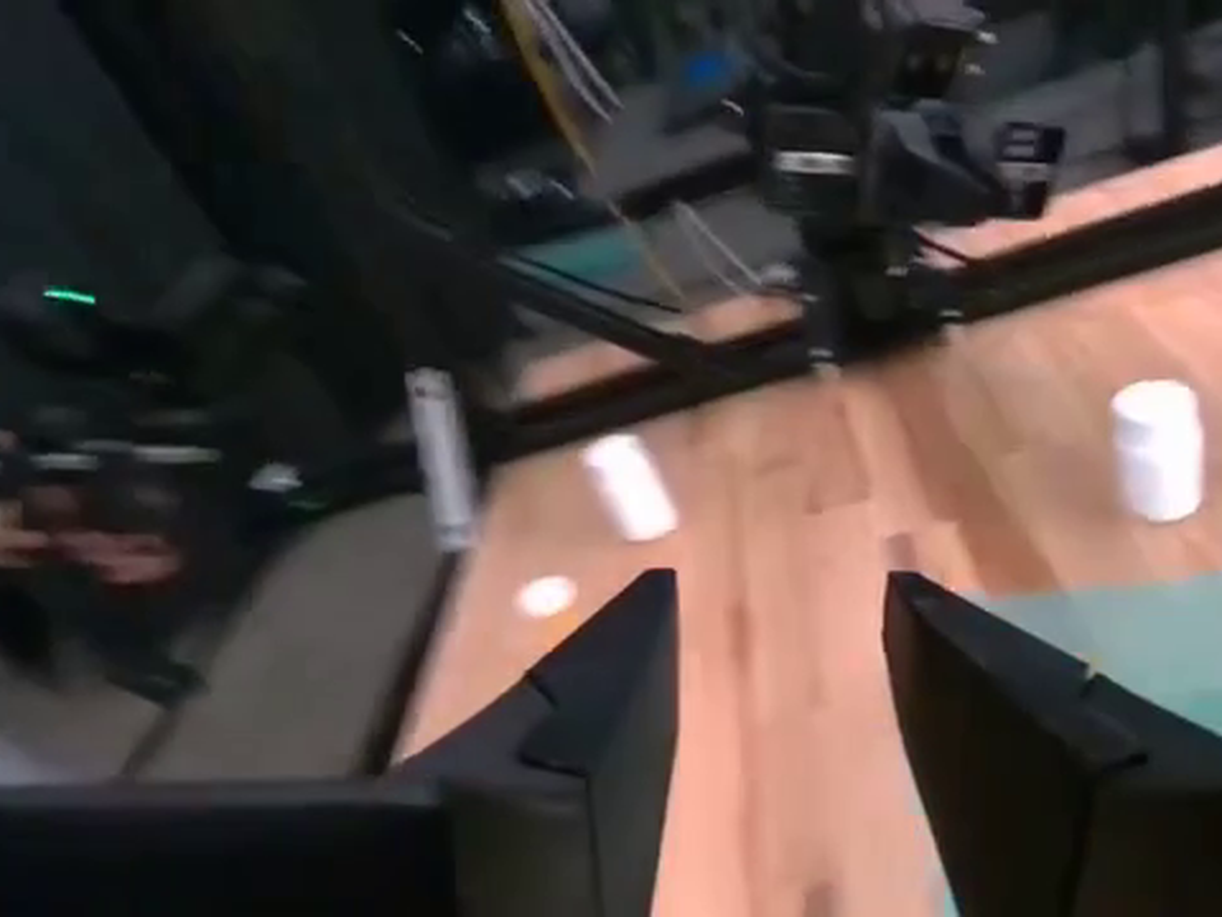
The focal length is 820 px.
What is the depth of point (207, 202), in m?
2.111
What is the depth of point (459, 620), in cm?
59.8
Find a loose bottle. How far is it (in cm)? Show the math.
Position in the image: (1157, 447)
Opposite edges: (1154, 379), (1164, 524)
Apparent size = √((1164 − 1154)² + (524 − 379)²) = 145 px
Real size ≈ 8.0 cm
Distance = focal length × real size ÷ apparent size = 820 × 8.0 ÷ 145 = 45.2 cm
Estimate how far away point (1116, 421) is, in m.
0.440
